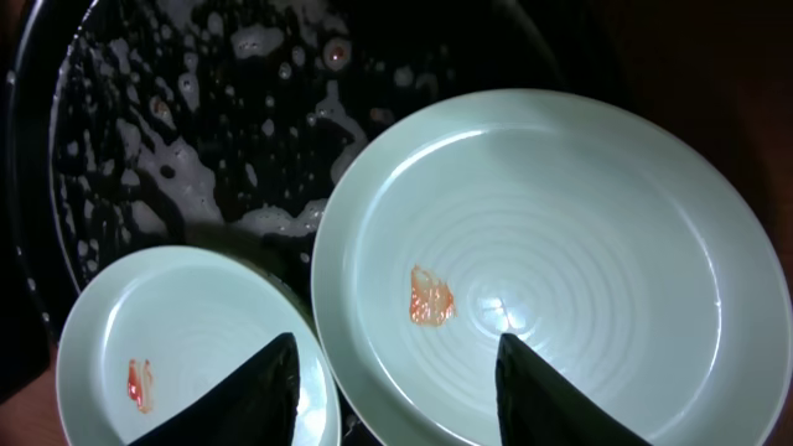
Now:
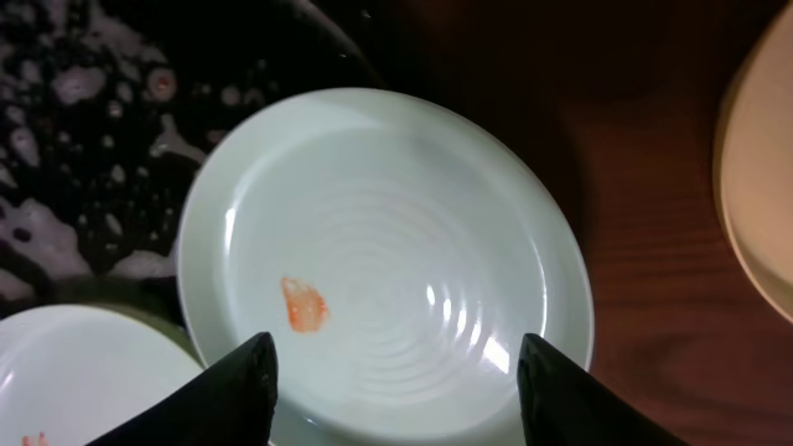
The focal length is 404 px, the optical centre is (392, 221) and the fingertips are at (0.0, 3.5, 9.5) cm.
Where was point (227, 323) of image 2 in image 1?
[348, 306]
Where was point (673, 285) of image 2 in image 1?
out of view
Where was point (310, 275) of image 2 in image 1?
[444, 270]
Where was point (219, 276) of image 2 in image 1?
[350, 260]
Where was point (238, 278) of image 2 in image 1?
[367, 263]
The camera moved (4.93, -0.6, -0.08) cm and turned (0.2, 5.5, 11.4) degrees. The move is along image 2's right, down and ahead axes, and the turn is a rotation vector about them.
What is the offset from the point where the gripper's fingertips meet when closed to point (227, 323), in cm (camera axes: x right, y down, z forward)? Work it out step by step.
Match in image 1: (348, 306)
Lens distortion: small
Without the rotation = (348, 306) rotated by (-0.2, -5.5, -11.4) degrees = (327, 320)
Parallax in x = 327 - 227 = 100 px
Pixels from centre = 327 - 392 = -65 px
Depth = (focal length · move right - pixels from centre · move ahead) / parallax = (404 · 4.93 - (-65) · (-0.08)) / 100 = (1991.72 - 5.2) / 100 = 1986.52 / 100 = 19.9 cm
Right of the camera ≈ -8.2 cm
Down from the camera ≈ 5.1 cm
From the fingertips = (right, down, depth) - fingertips = (-8.2, 5.1, 19.9) - (0.0, 3.5, 9.5) = (-8.2, 1.6, 10.4) cm
Is that point where the fingertips would close? no
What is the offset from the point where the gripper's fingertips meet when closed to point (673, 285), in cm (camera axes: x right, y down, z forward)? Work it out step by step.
Match in image 1: out of view, so can't triangulate
Estimated depth ≈ 18.8 cm
Right of the camera = (x - centre x) · depth / focal length = (673 - 392) · 18.8 / 404 = 13.1 cm
Down from the camera = (y - centre y) · depth / focal length = (285 - 221) · 18.8 / 404 = 3.0 cm
From the fingertips = (right, down, depth) - fingertips = (13.1, 3.0, 18.8) - (0.0, 3.5, 9.5) = (13.1, -0.5, 9.3) cm
Is that point where the fingertips would close? no
